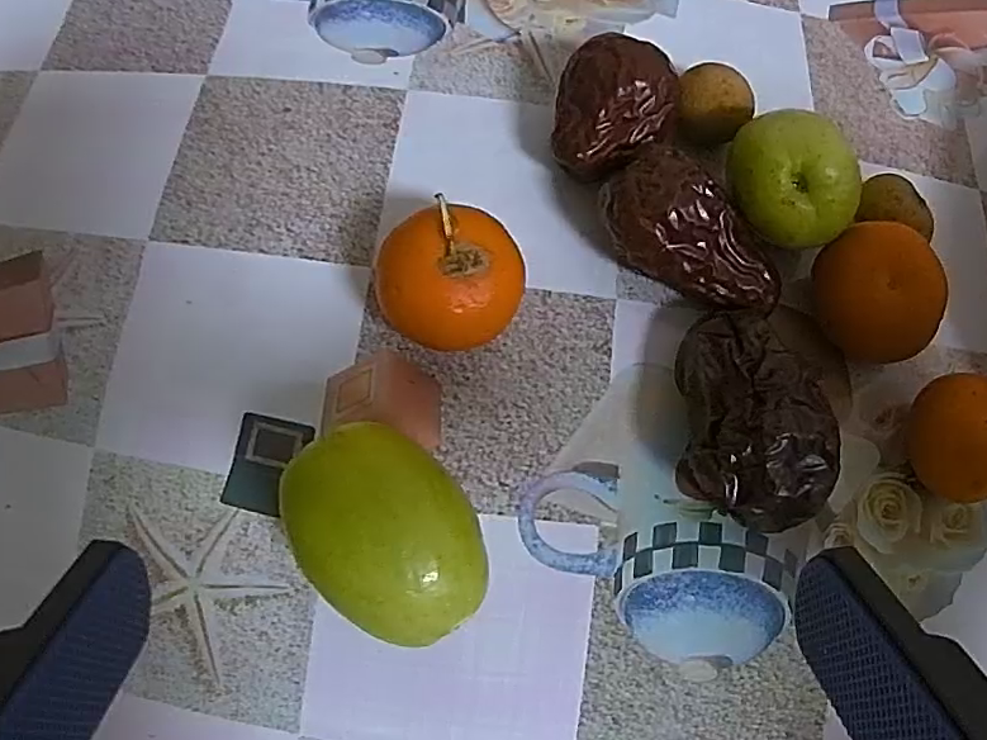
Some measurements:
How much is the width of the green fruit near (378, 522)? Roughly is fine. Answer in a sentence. I'd say 49 mm.
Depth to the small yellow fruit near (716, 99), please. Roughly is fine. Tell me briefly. Estimated at 212 mm.
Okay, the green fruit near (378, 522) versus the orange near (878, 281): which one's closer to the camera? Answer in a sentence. The nearer one is the green fruit.
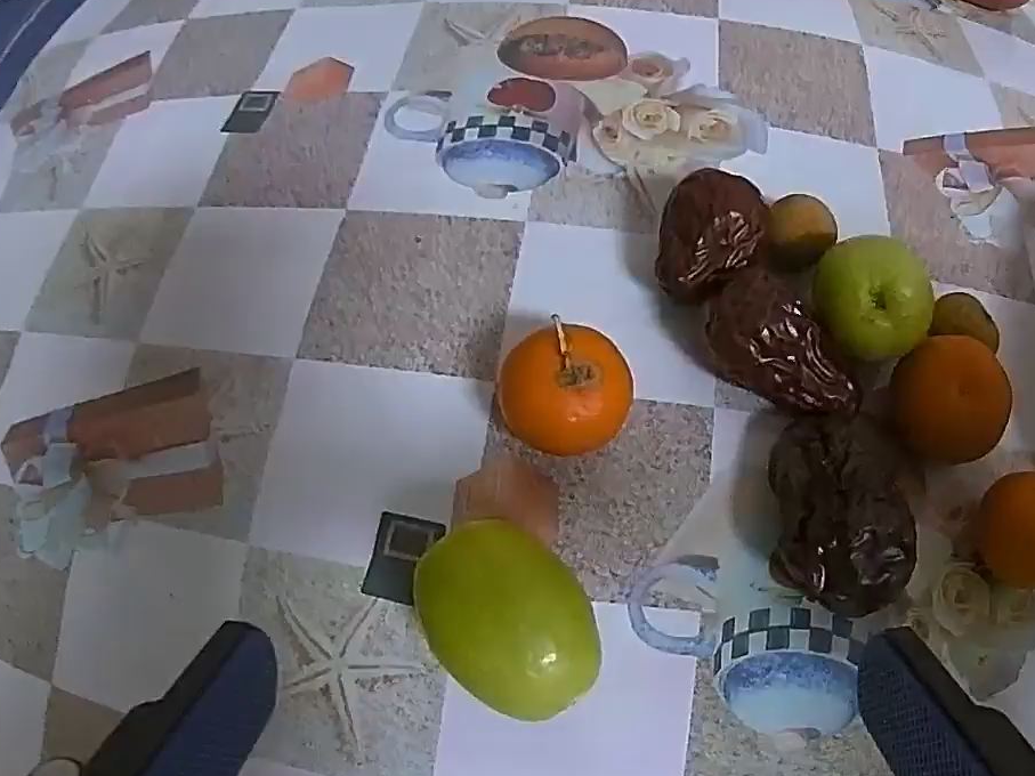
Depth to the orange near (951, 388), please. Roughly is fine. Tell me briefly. Estimated at 179 mm.
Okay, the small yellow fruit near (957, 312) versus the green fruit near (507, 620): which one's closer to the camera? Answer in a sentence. The nearer one is the green fruit.
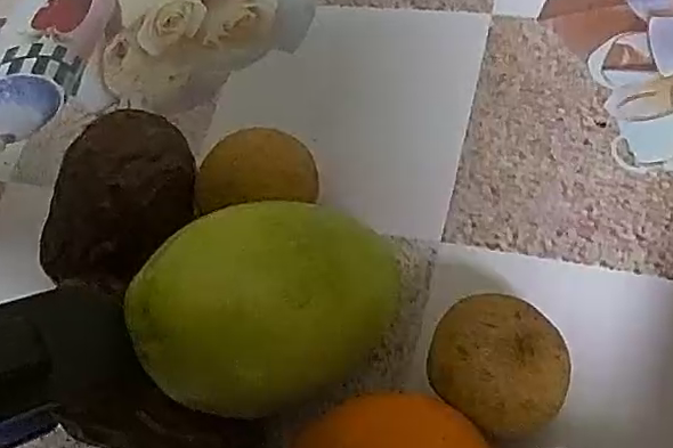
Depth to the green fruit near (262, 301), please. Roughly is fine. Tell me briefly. Estimated at 109 mm.
